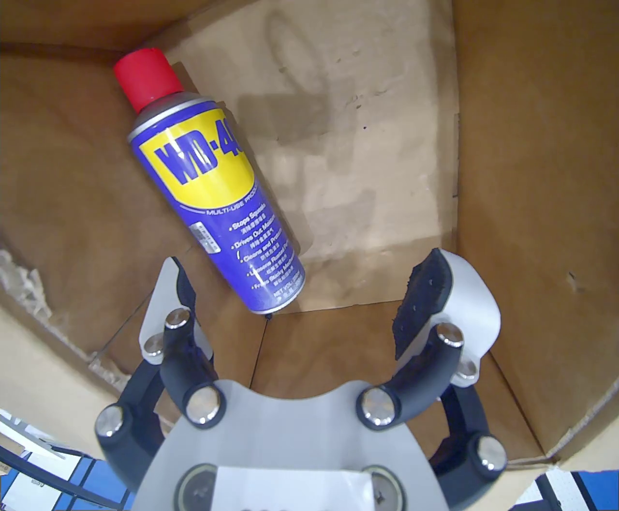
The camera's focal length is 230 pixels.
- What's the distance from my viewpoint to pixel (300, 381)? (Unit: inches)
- 8.6 inches
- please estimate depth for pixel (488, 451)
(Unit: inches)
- 2.2 inches
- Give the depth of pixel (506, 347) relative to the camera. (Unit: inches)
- 6.2 inches
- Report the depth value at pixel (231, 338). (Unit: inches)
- 8.4 inches
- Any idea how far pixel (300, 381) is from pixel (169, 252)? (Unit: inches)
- 6.4 inches
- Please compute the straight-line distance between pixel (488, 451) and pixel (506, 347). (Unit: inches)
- 5.6 inches
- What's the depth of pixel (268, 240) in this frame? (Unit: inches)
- 6.7 inches
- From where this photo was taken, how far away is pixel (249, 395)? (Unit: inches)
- 2.4 inches
